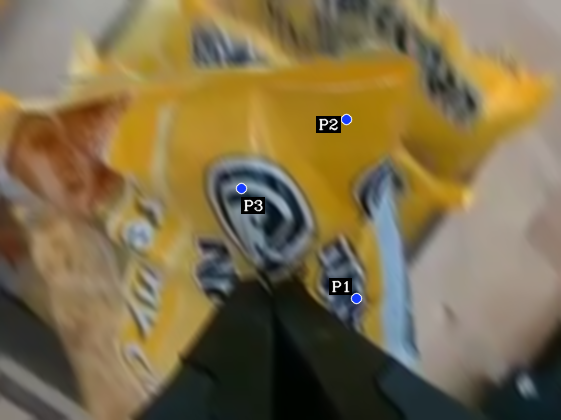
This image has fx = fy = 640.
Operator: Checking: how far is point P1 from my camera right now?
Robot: 11.5 centimeters
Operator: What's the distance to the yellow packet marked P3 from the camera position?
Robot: 10.2 centimeters
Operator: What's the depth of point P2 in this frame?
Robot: 10.4 centimeters
